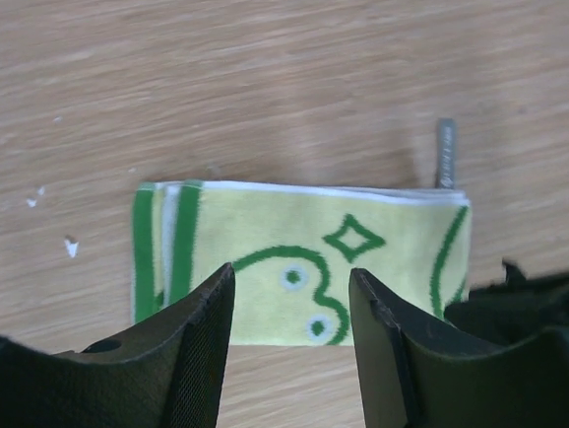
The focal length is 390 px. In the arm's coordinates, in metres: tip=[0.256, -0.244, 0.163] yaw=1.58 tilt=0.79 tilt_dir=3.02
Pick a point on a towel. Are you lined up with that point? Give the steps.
Towel: at (293, 242)
Where the gripper would land, going straight down: (271, 236)
Gap right in the picture ≈ 0.016 m
Gap up in the picture ≈ -0.005 m
Picture right, in the arm's axes = (cos(yaw), sin(yaw)) = (cos(1.58), sin(1.58)) = (-0.009, 1.000)
Picture up, in the arm's axes = (-sin(yaw), cos(yaw)) = (-1.000, -0.009)
Move = gap right · picture right + gap up · picture up = 0.016 · (-0.009, 1.000) + (-0.005) · (-1.000, -0.009) = (0.005, 0.016) m
Goal = tip + move = (0.256, -0.244) + (0.005, 0.016) = (0.261, -0.228) m
Distance to move = √(0.005² + 0.016²) = 0.017 m
Lined up (within 0.02 m)? 0.017 < 0.02, so yes
